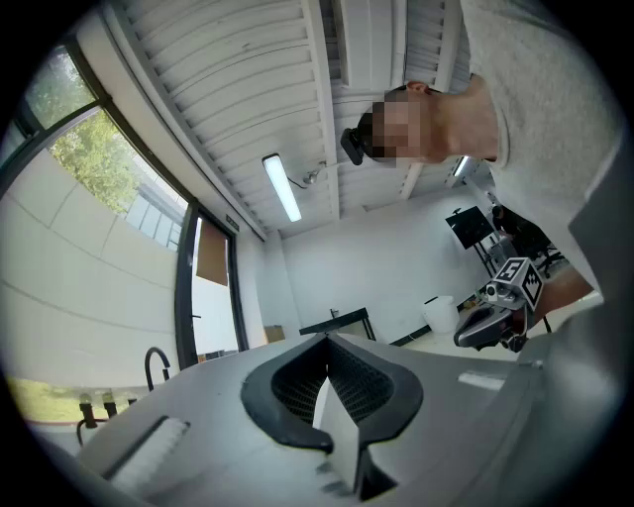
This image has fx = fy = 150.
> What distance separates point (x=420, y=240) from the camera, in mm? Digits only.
2642
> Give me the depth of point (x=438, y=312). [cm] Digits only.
165.9
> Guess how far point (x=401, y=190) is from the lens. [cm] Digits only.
296.7
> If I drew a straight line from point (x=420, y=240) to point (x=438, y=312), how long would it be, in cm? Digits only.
150.8
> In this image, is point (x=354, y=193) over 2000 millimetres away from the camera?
Yes
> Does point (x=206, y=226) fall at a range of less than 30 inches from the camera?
No
